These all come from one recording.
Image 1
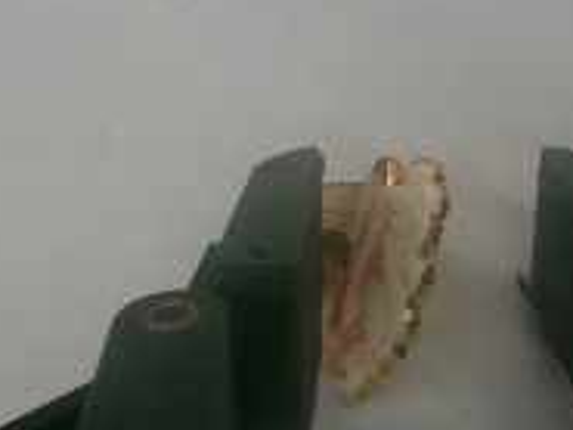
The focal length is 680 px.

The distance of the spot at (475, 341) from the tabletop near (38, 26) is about 12 centimetres.
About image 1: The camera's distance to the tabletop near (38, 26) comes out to 16 centimetres.
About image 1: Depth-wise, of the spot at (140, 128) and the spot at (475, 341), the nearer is the spot at (475, 341).
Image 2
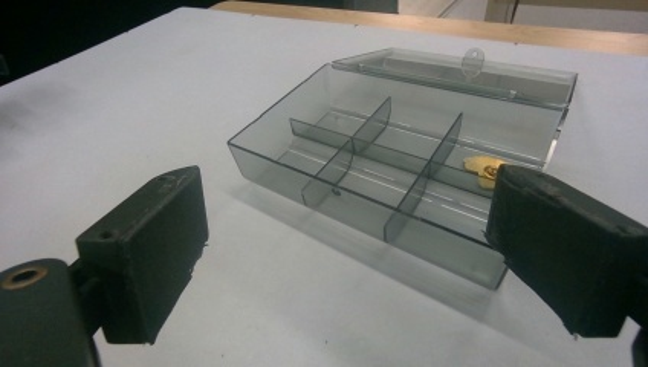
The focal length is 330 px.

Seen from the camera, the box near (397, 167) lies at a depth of 23 centimetres.
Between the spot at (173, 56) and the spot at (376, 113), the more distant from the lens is the spot at (173, 56).
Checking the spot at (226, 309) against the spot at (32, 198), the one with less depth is the spot at (226, 309).
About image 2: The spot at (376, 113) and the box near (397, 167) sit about 5 centimetres from each other.
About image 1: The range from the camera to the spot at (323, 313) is 10 centimetres.
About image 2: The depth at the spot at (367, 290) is 19 centimetres.
